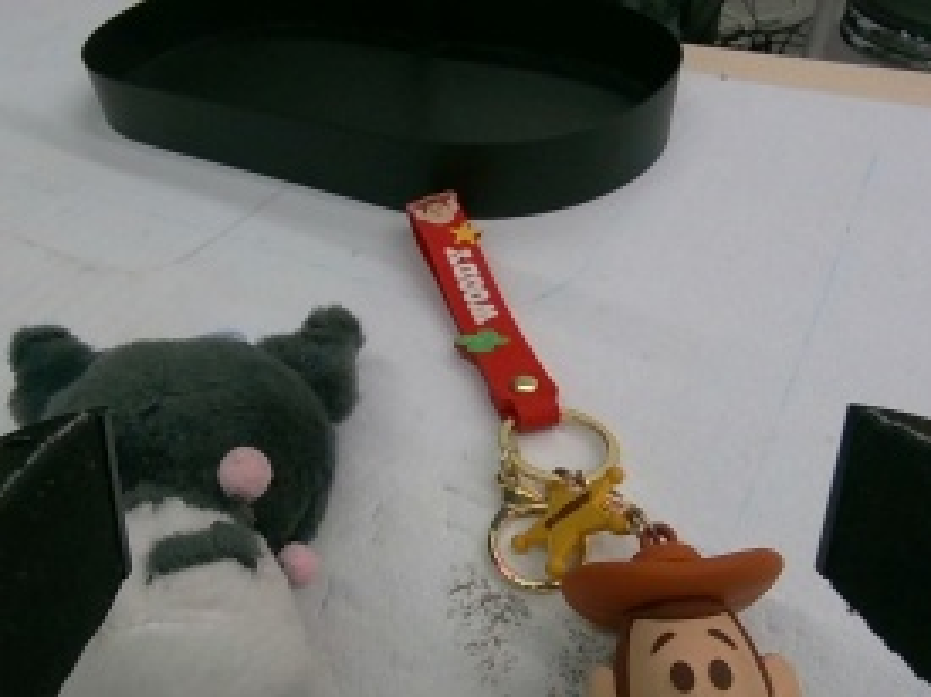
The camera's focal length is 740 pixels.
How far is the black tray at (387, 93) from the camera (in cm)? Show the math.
Actual span ~ 25.2 cm
Opposite edges: (103, 109), (672, 109)
Span in pixels = 672 - 103 = 569 px
Depth = focal length * actual span / span in pixels = 740 * 25.2 / 569 = 32.8 cm
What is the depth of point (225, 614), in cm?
11.3
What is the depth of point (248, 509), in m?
0.13
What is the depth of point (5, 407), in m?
0.22
